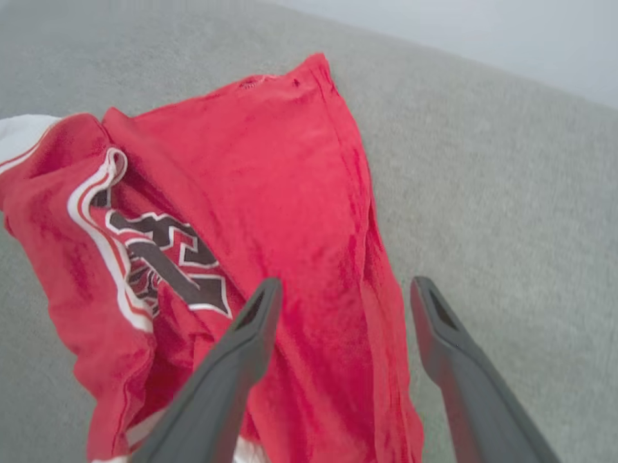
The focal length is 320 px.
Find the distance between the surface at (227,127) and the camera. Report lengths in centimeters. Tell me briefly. The depth of the surface at (227,127) is 27.3 cm.
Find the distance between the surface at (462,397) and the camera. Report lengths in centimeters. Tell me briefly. The depth of the surface at (462,397) is 6.4 cm.
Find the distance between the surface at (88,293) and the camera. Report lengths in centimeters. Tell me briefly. The depth of the surface at (88,293) is 20.9 cm.
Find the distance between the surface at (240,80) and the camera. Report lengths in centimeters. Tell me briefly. The depth of the surface at (240,80) is 30.0 cm.
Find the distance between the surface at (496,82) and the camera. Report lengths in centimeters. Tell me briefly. The depth of the surface at (496,82) is 28.0 cm.
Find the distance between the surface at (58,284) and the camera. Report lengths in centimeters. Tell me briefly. The depth of the surface at (58,284) is 21.0 cm.
